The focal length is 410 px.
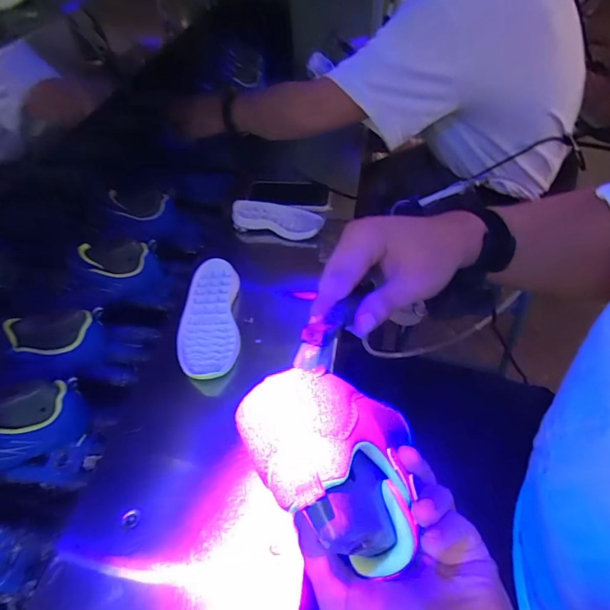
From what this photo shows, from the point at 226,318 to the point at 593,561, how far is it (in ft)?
1.482

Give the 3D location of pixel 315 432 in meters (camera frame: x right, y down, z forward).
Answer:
(0.005, 0.062, 0.196)

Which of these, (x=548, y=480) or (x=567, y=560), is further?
(x=548, y=480)

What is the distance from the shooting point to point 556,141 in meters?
0.689

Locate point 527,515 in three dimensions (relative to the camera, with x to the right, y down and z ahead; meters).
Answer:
(0.201, 0.190, 0.365)

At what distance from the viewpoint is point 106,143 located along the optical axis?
87.4 centimetres

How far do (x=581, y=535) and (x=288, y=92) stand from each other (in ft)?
2.040

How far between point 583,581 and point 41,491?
545 mm

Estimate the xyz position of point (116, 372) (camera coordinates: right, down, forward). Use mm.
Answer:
(-268, 96, 576)

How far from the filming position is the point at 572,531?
28.4 centimetres

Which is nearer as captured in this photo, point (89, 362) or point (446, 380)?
point (89, 362)

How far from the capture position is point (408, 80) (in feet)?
1.873

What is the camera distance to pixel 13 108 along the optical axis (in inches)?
29.37

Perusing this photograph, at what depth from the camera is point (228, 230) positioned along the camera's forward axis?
0.822 m

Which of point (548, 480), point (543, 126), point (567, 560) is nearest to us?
point (567, 560)

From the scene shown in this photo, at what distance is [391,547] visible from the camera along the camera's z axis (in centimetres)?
23.4

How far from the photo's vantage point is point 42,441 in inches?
18.82

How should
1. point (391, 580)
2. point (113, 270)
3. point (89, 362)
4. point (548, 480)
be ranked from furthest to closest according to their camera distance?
1. point (113, 270)
2. point (89, 362)
3. point (548, 480)
4. point (391, 580)

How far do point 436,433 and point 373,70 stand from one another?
1.772 ft

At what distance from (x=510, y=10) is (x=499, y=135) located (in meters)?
0.173

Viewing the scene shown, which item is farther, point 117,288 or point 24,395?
point 117,288

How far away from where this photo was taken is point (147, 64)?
986mm

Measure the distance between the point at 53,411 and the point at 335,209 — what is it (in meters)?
0.535
